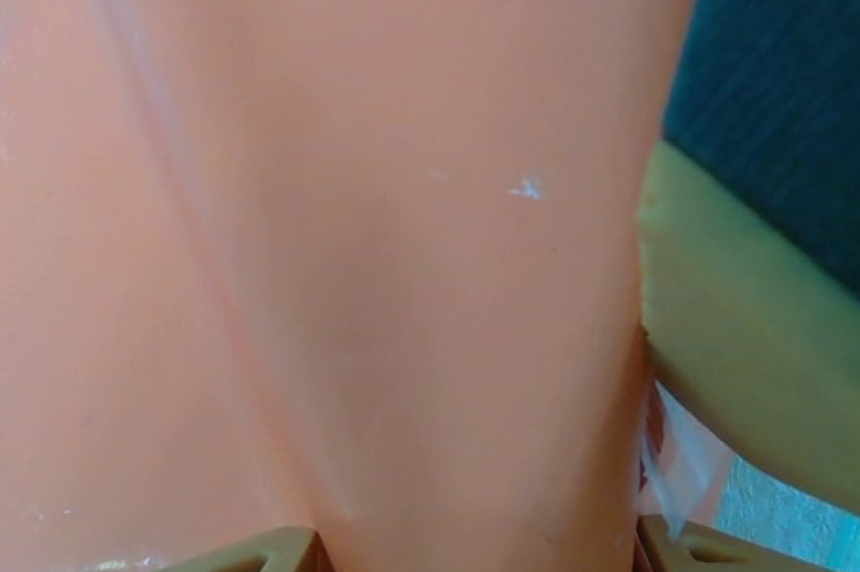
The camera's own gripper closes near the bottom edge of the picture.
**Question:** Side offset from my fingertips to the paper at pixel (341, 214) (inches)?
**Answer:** Left: 0.6 in.

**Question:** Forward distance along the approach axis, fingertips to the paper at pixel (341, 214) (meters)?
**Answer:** 0.010 m.

